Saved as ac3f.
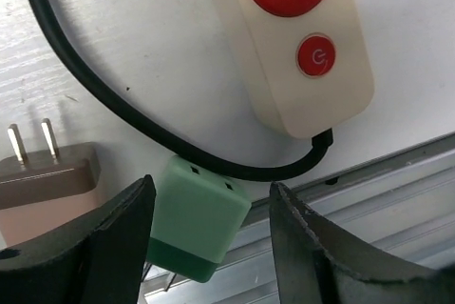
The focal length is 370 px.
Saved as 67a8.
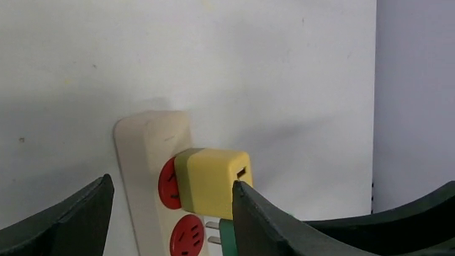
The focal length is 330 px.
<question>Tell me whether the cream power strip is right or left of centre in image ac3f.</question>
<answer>right</answer>
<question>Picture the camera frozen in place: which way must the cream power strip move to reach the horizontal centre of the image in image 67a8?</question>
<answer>right</answer>
